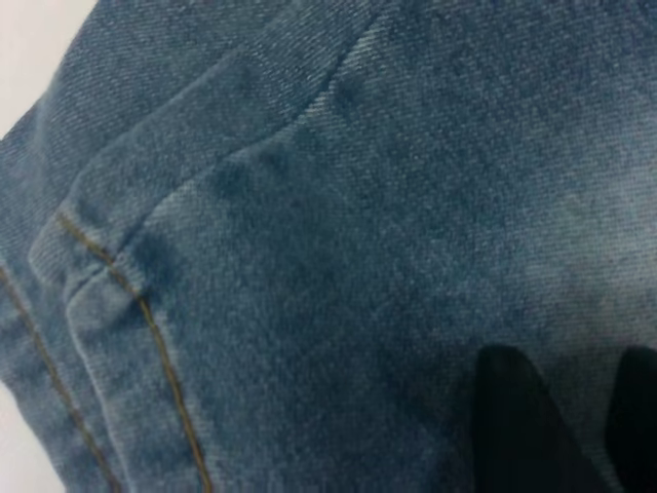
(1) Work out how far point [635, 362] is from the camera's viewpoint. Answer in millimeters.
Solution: 121
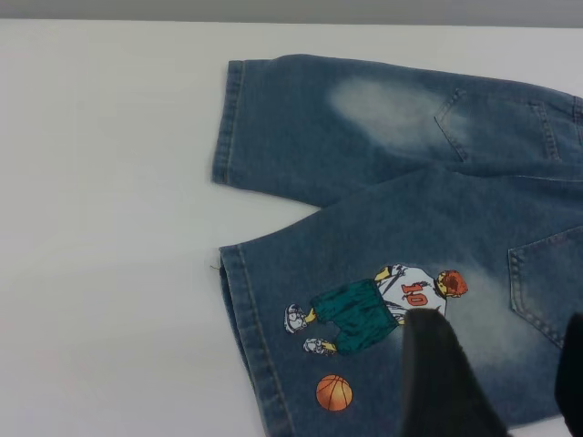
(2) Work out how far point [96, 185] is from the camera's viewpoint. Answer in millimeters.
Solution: 539
